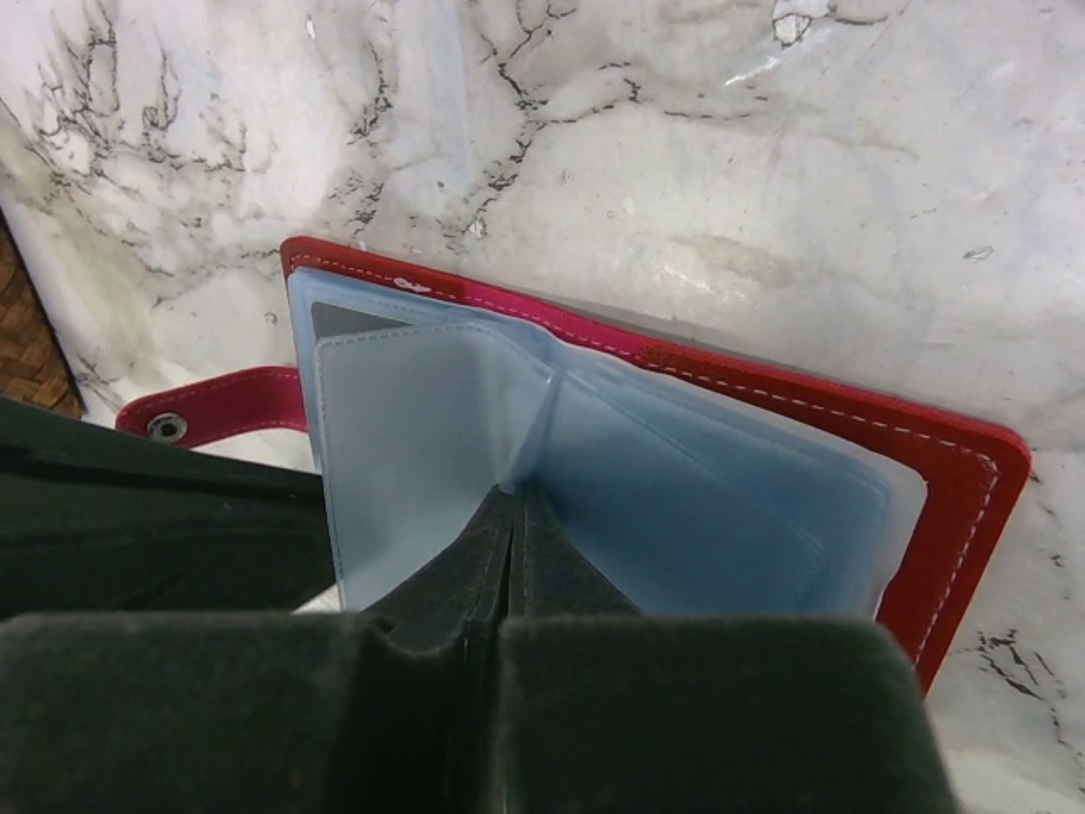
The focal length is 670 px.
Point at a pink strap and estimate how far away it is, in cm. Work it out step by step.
Pixel: (209, 411)
Edges: (204, 382), (213, 439)
Size in the image = √((213 - 204)² + (439 - 382)²) = 58 px
Actual size ≈ 1.5 cm
Distance = focal length × actual size / size in the image = 670 × 1.5 / 58 = 17.3 cm
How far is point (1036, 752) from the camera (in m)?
0.11
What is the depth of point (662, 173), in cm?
10.5
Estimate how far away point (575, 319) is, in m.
0.12
